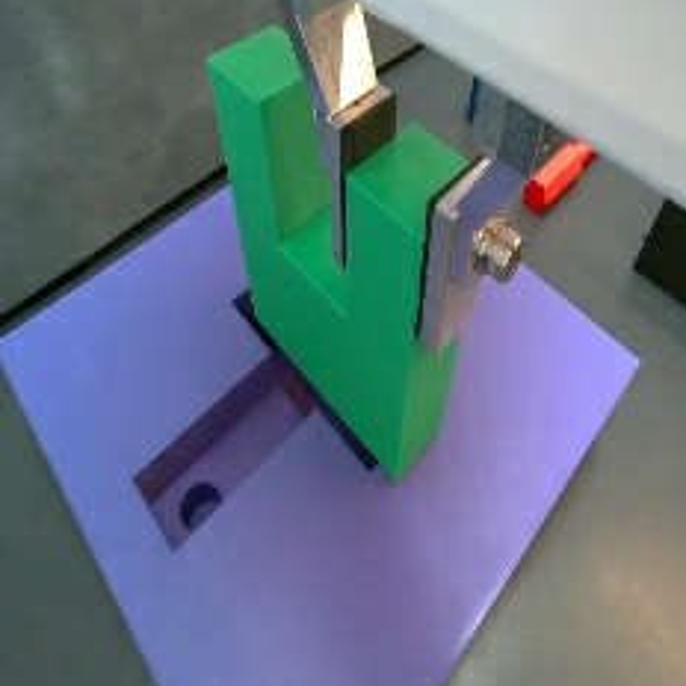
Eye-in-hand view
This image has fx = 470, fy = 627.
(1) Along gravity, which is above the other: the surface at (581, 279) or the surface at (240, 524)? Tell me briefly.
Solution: The one that's higher is the surface at (240, 524).
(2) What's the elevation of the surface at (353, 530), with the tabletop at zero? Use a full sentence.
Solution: Measured up from the tabletop, the surface at (353, 530) is at 5.3 centimeters.
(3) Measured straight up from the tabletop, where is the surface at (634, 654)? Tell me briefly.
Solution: The surface at (634, 654) is 0.0 centimeters above the tabletop.
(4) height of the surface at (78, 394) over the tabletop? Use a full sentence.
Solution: Measured up from the tabletop, the surface at (78, 394) is at 5.4 centimeters.
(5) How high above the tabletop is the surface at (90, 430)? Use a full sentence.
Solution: Relative to the tabletop, the height of the surface at (90, 430) is 5.4 centimeters.
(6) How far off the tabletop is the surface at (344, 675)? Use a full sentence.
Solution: Relative to the tabletop, the height of the surface at (344, 675) is 5.4 centimeters.
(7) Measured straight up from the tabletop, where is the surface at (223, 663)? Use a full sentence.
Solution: Relative to the tabletop, the height of the surface at (223, 663) is 5.3 centimeters.
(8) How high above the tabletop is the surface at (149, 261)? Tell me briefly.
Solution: The surface at (149, 261) is 5.4 centimeters above the tabletop.
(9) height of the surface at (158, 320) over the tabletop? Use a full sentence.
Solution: Relative to the tabletop, the height of the surface at (158, 320) is 5.3 centimeters.
